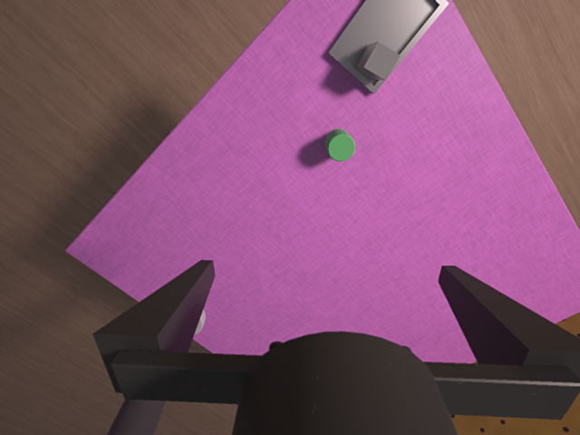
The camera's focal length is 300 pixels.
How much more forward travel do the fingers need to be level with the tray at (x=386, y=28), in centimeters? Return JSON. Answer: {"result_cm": 34.3}
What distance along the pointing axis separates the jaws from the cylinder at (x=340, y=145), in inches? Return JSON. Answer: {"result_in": 11.8}
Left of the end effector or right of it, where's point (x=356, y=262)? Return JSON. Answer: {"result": "right"}
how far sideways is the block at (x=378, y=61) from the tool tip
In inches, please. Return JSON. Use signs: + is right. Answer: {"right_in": 3.0}
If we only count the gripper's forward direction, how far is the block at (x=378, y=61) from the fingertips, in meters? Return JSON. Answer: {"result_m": 0.293}
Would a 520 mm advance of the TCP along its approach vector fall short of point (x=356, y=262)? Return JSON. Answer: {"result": false}
